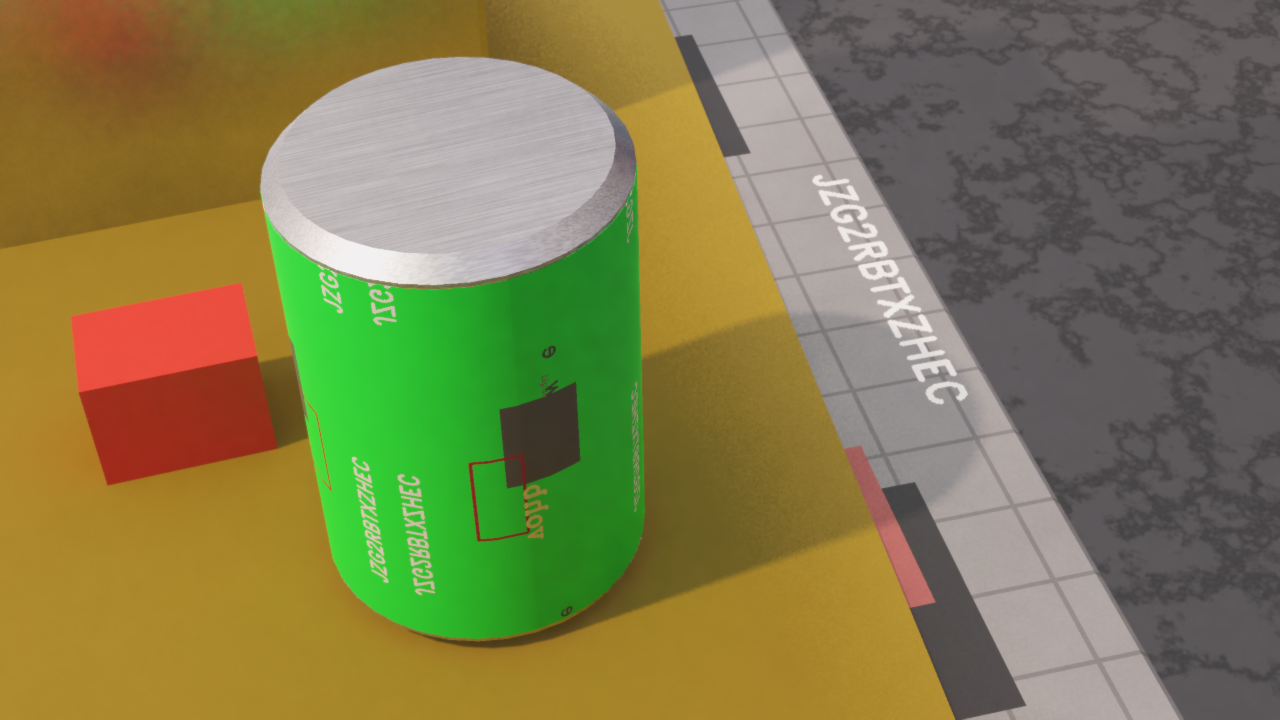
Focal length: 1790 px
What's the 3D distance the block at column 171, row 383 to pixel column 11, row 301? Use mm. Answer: roughly 94 millimetres
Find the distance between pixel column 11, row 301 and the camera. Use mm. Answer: roughly 491 millimetres
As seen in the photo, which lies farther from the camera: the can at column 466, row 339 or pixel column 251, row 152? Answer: pixel column 251, row 152
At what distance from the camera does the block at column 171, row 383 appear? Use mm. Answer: roughly 423 millimetres
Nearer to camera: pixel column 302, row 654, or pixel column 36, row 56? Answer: pixel column 302, row 654
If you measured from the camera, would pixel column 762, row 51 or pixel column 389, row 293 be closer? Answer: pixel column 389, row 293
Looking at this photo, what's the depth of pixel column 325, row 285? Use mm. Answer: roughly 335 millimetres
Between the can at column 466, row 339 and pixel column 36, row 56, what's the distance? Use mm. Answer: roughly 202 millimetres
